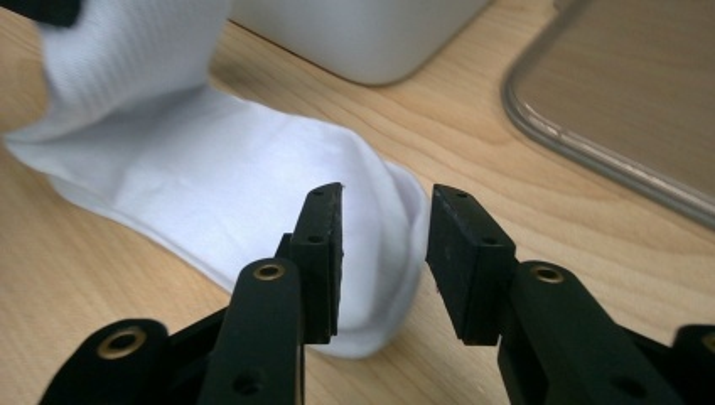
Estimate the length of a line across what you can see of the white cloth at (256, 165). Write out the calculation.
Real span ≈ 17.1 cm
Endpoints: (43, 37), (420, 264)
Span in pixels = √((420 - 43)² + (264 - 37)²) = 440 px
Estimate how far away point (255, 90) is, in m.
0.206
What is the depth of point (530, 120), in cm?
17.6
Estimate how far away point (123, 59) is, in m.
0.146
